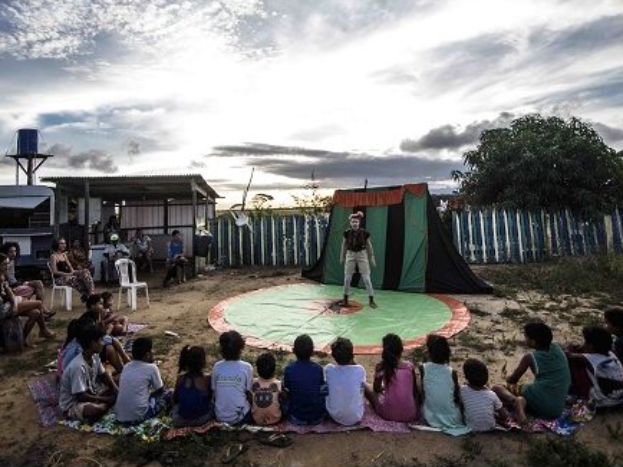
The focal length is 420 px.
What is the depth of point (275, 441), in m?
2.994
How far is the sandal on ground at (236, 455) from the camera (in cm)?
290.6
